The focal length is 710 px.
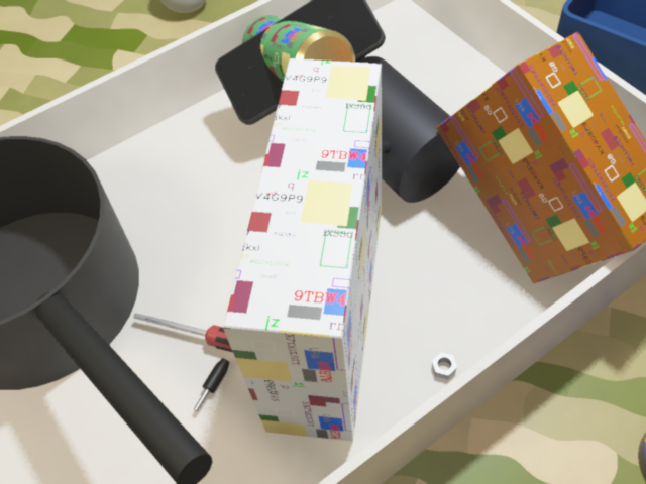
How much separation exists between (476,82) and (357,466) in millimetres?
416

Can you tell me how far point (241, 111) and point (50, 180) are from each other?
16.6cm

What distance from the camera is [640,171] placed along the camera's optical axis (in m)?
0.47

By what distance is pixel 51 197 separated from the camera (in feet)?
1.99

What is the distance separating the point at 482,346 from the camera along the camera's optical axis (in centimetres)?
52.7

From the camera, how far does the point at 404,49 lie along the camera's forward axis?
717 millimetres

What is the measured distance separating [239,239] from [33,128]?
0.20 metres

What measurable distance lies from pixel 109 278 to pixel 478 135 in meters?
0.29

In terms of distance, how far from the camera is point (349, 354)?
41.1 cm

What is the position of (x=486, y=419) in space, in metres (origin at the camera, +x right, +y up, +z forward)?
(0.116, -0.127, 0.499)

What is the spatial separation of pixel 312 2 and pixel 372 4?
0.16 metres

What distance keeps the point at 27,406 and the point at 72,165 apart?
18.3cm

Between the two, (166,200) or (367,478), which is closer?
(367,478)

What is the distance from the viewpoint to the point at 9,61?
0.75 m

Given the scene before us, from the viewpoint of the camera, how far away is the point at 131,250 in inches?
22.73

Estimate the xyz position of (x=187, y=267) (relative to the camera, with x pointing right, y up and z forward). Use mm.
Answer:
(-111, -21, 586)

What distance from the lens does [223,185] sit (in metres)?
0.63

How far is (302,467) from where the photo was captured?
487 millimetres

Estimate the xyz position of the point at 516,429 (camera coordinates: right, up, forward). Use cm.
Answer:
(13.6, -13.2, 49.3)
